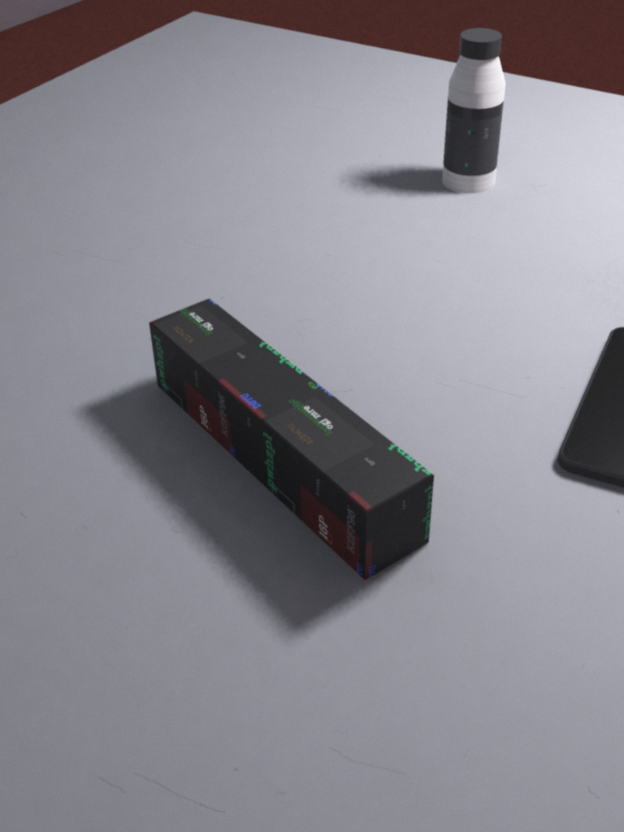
> How far into the scene is the box at pixel [295, 437], counting from the camera, in millimeters? No need to be exact.
517 mm
> I need to know: is the bottle at pixel [474, 114] over 400 mm from the camera? Yes or no?
yes
> From where this photo was taken, how far away is the spot at pixel [500, 2], in millimeters? No need to be exact.
4066 mm
> Could you estimate how far the spot at pixel [280, 391] is from the camera, in millimeters? No need to be exact.
547 mm
